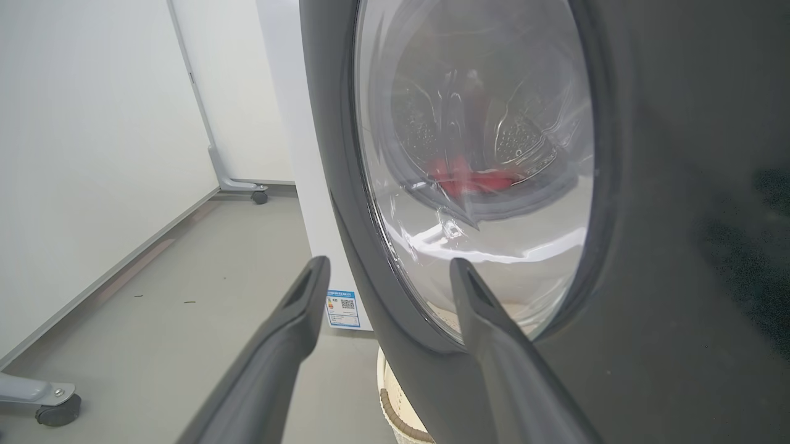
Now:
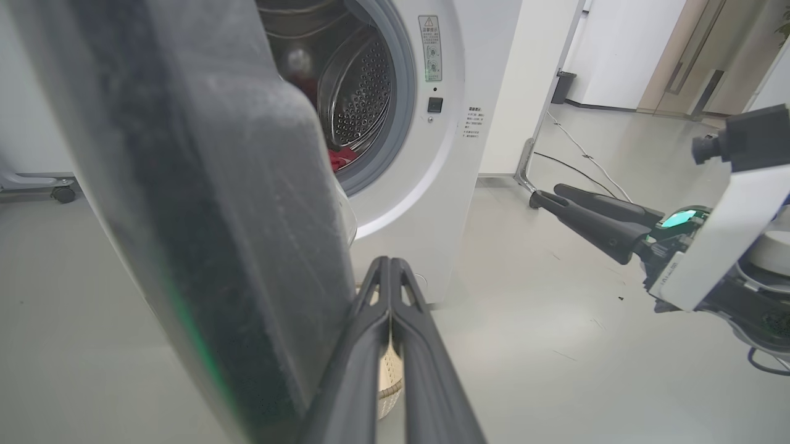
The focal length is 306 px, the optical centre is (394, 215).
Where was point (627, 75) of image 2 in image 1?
out of view
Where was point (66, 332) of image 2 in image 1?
[254, 309]
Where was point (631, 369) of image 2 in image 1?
out of view
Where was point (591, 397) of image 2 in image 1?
out of view
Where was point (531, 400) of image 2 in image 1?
out of view
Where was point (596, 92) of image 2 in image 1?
out of view
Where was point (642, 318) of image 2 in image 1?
out of view
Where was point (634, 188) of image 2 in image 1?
out of view
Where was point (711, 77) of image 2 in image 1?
out of view
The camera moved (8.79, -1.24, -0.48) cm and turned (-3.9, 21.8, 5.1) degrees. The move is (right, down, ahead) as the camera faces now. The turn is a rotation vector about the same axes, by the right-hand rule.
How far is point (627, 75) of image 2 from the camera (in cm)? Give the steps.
In image 1: out of view, so can't triangulate
Estimated depth ~ 275.7 cm
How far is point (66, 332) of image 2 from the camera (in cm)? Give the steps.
In image 1: (254, 309)
Lens distortion: too large to triangulate
Estimated depth ~ 55.0 cm
